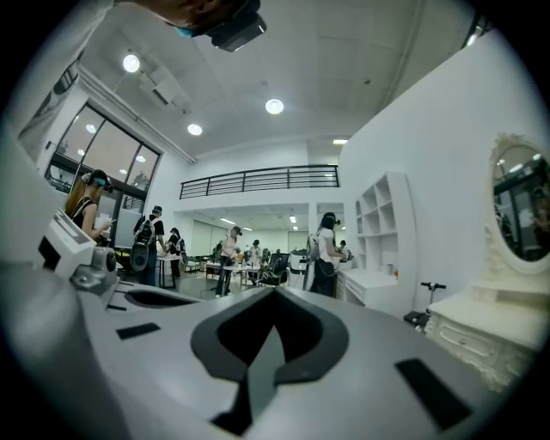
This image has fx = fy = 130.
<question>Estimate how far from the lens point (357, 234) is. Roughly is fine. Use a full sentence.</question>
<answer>Point (357, 234) has a depth from the camera of 6 feet.</answer>
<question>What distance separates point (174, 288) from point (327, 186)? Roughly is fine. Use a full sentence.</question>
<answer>The distance separating point (174, 288) and point (327, 186) is roughly 16 feet.</answer>
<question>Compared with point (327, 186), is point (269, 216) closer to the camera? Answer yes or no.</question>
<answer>no</answer>
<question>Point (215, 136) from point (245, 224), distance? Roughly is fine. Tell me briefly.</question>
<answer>Straight-line distance, point (215, 136) to point (245, 224): 11 feet.</answer>
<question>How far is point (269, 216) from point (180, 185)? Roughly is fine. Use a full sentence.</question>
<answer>Point (269, 216) and point (180, 185) sit about 12 feet from each other.</answer>
